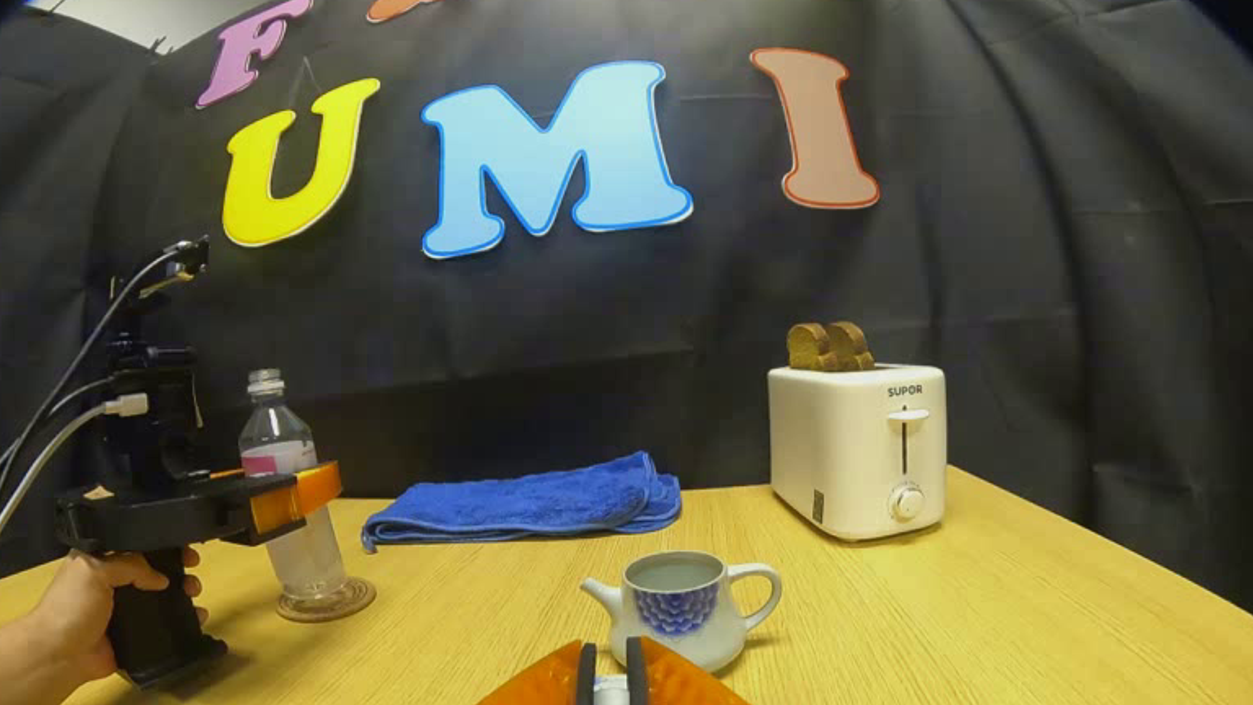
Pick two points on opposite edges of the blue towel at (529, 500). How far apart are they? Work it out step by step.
True span ~ 35.5 cm
Edge pixels: (375, 512), (679, 489)
Apparent span = sqrt((679 - 375)**2 + (512 - 489)**2) = 305 px
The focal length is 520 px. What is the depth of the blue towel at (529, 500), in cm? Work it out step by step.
Depth = focal length * true span / apparent span = 520 * 35.5 / 305 = 60.5 cm
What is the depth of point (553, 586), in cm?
41.4
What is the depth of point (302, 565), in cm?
35.9
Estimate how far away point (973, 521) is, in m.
0.418
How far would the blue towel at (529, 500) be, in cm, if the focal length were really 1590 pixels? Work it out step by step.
Depth = focal length * true span / apparent span = 1590 * 35.5 / 305 = 185.1 cm
